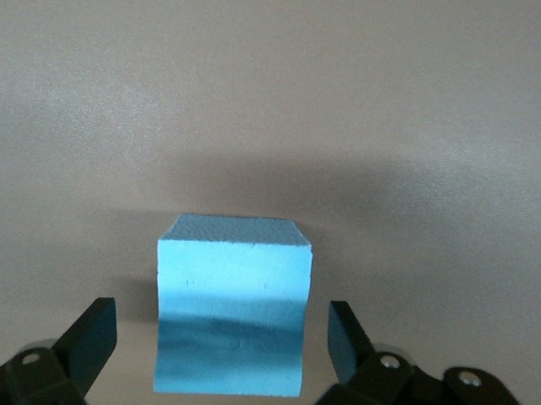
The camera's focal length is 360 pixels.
In this image, how far are the gripper's fingertips from the blue block at pixel (231, 317)? (in centimeters) Roughly 3.5 centimeters.
